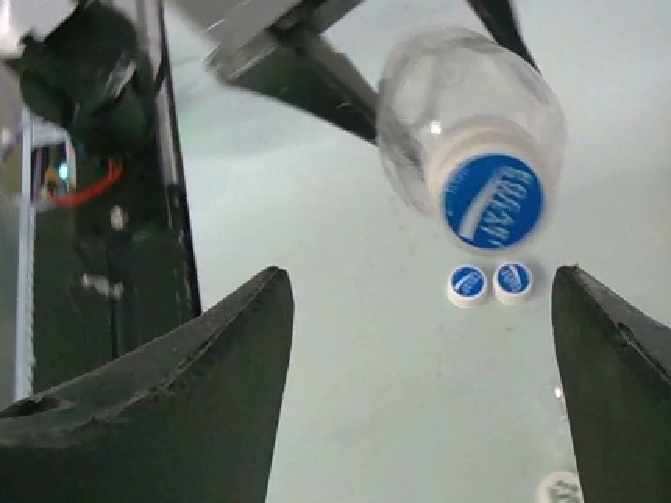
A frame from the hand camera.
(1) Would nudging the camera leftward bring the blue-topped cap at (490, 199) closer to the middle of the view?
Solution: No
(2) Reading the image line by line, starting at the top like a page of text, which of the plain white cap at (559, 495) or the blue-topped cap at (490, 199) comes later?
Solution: The plain white cap
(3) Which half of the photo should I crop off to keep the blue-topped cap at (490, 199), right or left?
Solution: Left
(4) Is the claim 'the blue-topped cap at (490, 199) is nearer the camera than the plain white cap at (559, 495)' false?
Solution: No
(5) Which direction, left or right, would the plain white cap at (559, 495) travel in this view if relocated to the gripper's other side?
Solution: Left
